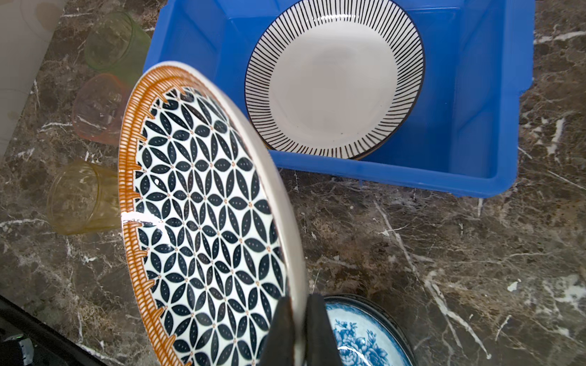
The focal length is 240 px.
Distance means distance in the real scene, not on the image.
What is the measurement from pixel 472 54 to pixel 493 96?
8.2cm

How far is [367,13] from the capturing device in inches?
10.57

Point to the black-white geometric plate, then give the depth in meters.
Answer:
(200, 220), 0.180 meters

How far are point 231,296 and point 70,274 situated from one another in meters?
0.391

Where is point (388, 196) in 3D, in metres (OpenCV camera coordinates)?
(0.112, 0.015, 0.275)

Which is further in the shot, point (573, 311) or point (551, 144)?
point (551, 144)

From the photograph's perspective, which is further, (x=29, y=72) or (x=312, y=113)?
(x=29, y=72)

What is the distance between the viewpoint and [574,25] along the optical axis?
24.3cm

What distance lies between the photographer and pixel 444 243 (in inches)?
9.90

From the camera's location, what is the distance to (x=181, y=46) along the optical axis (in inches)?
11.94

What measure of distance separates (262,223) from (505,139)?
7.13 inches

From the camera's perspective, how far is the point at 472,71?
0.225 metres

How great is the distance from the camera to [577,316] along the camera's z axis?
0.213 m

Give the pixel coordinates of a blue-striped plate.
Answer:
[332, 73]

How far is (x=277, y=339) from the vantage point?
2.80 inches

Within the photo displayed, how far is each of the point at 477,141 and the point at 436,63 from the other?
5.03 inches

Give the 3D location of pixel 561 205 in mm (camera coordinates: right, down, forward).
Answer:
(268, 20, 227)

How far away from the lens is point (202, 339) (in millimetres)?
183

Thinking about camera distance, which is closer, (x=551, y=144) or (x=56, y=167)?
(x=551, y=144)
